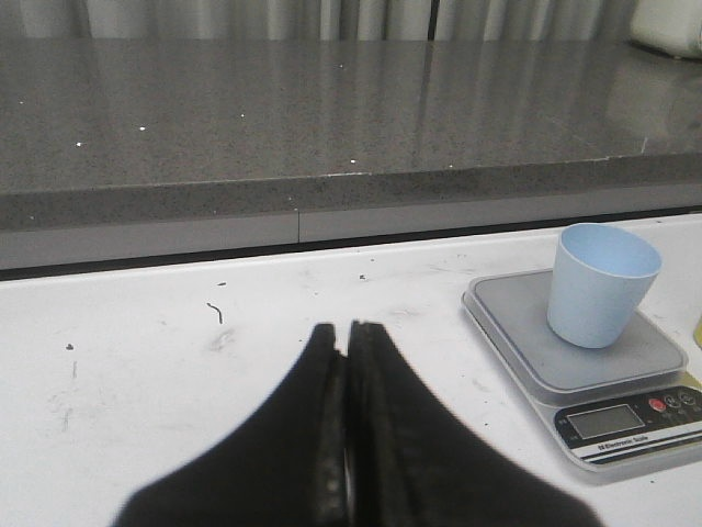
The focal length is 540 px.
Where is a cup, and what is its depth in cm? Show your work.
Pixel: (590, 310)
Edges: (566, 340), (621, 229)
Span in pixels = sqrt((621 - 566)**2 + (340 - 229)**2) = 124 px
Real span ~ 10.1 cm
Distance from the camera = focal length * real span / span in pixels = 540 * 10.1 / 124 = 44.0 cm
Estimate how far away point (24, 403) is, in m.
0.41
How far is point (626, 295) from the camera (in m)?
0.40
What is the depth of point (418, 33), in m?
1.17
